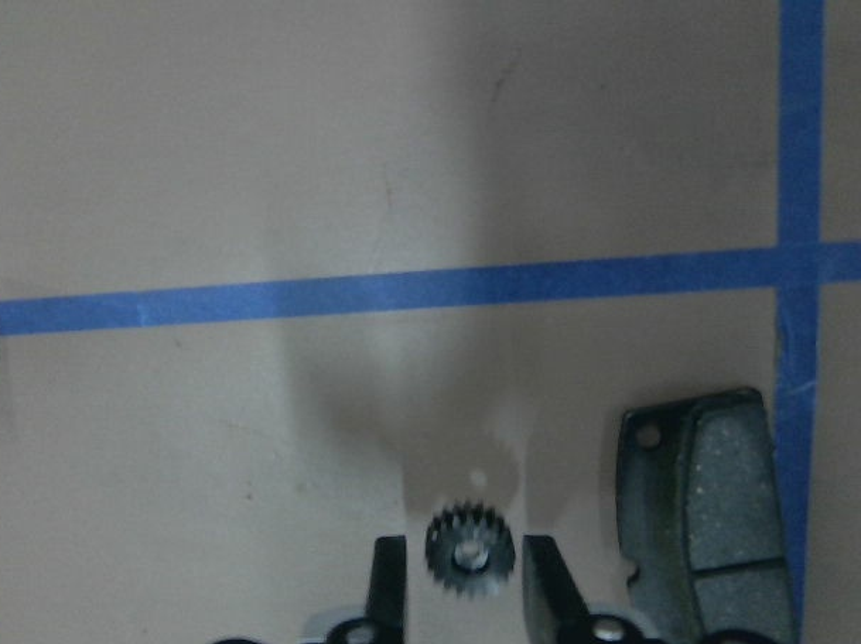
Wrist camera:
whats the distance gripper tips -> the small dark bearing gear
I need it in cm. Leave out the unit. 1.9
